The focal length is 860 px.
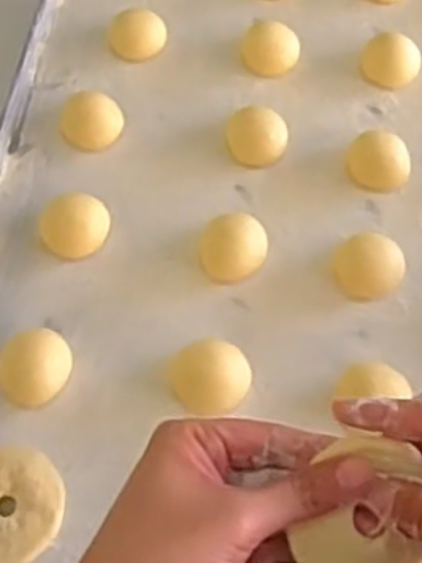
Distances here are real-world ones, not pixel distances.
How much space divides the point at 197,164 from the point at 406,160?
5.64 inches

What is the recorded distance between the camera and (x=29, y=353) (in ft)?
1.666

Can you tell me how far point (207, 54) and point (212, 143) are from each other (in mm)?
80

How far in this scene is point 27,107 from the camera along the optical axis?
0.604m

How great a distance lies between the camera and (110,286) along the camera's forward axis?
55.2 cm

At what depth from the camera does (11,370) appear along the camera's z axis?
0.506m

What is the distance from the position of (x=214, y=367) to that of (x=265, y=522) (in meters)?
0.166

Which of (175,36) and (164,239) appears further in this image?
(175,36)

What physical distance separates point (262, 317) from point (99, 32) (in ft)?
0.841

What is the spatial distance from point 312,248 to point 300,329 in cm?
5.5

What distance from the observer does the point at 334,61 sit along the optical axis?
62.1cm

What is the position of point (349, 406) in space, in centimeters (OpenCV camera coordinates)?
(5.7, 5.0, 36.2)

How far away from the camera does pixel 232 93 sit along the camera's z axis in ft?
1.998

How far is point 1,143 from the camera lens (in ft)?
1.905

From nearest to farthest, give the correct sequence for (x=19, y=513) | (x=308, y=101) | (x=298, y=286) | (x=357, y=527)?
(x=357, y=527) < (x=19, y=513) < (x=298, y=286) < (x=308, y=101)

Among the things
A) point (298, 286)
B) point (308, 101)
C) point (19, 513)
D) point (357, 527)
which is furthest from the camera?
point (308, 101)

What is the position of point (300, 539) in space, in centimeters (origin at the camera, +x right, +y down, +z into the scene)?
(3.7, 10.2, 37.0)

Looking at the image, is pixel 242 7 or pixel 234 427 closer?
pixel 234 427

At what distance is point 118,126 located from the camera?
587 mm

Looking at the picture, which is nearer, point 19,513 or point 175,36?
point 19,513

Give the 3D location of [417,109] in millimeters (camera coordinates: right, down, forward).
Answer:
(150, -124, 603)

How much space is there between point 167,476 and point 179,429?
0.076ft

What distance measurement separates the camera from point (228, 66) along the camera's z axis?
24.34 inches
